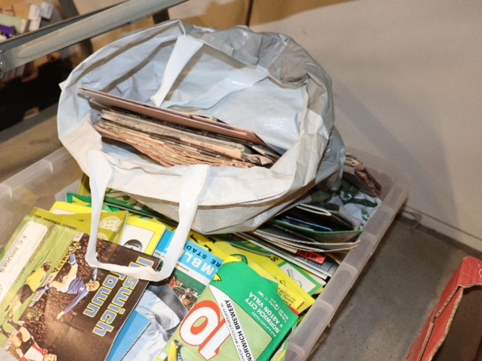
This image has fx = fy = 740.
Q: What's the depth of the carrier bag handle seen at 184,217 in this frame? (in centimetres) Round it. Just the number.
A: 88
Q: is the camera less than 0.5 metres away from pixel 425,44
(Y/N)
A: N.
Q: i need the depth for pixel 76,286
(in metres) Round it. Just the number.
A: 0.92
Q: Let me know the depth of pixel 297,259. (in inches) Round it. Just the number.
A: 39
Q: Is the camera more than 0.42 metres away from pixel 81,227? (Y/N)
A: Y.
